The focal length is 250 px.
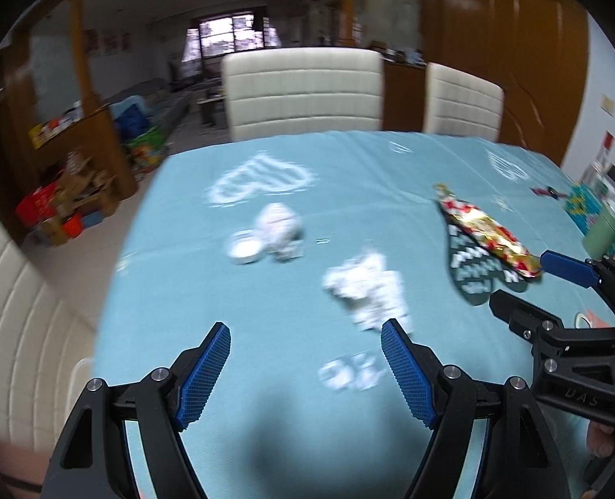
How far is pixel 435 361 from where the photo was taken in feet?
0.255

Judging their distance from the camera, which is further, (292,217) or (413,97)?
(413,97)

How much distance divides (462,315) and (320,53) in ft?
2.016

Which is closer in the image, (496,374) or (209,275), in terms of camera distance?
(496,374)

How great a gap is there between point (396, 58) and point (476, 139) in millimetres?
1587

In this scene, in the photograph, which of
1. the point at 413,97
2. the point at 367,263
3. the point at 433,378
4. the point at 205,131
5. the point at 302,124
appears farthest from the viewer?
the point at 205,131

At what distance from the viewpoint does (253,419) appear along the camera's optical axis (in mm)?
152

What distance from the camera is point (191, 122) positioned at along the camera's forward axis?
300.5 cm

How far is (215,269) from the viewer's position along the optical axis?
25.1cm

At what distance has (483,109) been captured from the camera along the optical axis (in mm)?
635

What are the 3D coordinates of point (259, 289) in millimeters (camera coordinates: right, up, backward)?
(-46, -39, -234)

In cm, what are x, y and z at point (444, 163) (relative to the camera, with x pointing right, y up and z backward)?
(27.5, 17.6, -42.7)

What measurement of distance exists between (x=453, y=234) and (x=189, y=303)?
0.322 metres

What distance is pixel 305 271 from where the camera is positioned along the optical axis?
249 millimetres

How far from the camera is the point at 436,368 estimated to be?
0.242 feet

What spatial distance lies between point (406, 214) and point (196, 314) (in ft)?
0.911

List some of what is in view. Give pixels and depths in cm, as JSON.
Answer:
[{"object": "small white cap", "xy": [245, 252], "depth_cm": 25.5}, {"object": "crumpled white tissue", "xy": [367, 293], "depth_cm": 19.3}, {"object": "blue tablecloth", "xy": [265, 299], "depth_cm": 22.7}]

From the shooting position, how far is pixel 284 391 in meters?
0.169
